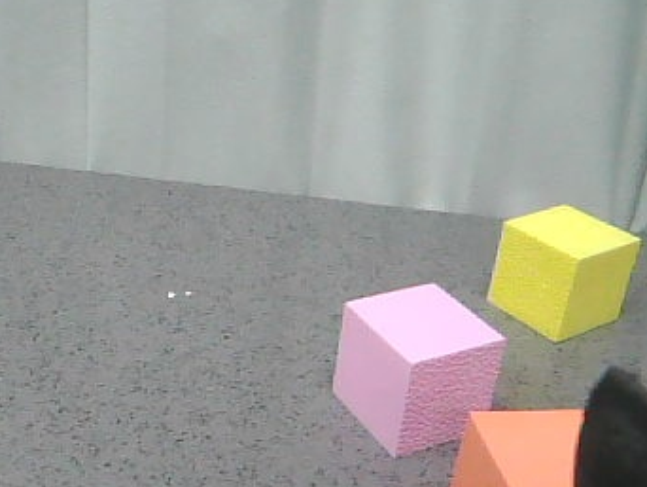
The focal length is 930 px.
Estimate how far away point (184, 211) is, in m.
0.717
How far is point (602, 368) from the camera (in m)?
0.565
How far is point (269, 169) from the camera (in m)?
0.754
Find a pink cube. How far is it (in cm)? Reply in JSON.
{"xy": [420, 359], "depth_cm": 45.1}
